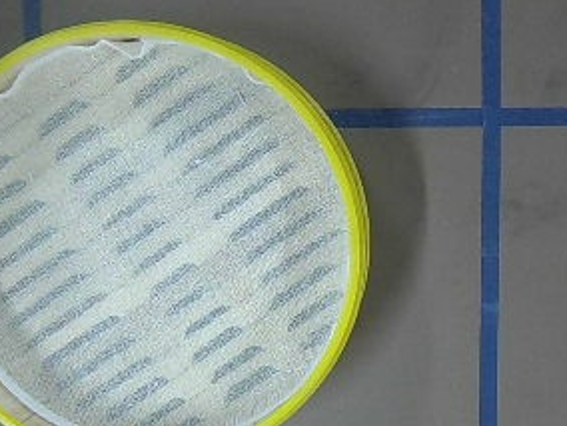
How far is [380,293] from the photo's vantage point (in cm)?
50.9

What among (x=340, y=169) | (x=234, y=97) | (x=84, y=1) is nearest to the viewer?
(x=340, y=169)

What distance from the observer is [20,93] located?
49.0 centimetres

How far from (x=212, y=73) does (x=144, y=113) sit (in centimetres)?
4.1

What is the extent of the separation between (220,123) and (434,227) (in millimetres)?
126

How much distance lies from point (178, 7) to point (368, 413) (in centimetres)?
24.3

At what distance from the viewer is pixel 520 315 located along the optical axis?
1.634ft

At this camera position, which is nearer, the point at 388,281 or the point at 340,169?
the point at 340,169

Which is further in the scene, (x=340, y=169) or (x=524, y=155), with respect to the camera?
(x=524, y=155)

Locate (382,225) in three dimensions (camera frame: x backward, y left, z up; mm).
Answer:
(-506, -54, -6)

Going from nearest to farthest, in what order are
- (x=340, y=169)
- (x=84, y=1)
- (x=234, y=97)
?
(x=340, y=169), (x=234, y=97), (x=84, y=1)

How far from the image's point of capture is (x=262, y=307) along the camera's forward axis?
494 mm

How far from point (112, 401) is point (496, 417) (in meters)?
0.21

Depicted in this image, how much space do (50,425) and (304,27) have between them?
24.6 cm

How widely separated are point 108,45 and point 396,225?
172 mm

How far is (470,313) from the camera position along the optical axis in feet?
1.65

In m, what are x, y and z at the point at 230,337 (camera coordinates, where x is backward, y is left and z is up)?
(-0.498, 0.028, -0.066)

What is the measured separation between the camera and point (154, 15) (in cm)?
51.7

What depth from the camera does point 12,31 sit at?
1.734 ft

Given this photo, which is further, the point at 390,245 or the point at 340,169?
the point at 390,245

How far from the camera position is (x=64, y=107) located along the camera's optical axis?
19.65 inches

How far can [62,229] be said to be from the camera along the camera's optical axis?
506 millimetres

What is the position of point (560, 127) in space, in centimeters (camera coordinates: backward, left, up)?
(-48.8, -14.9, 4.7)
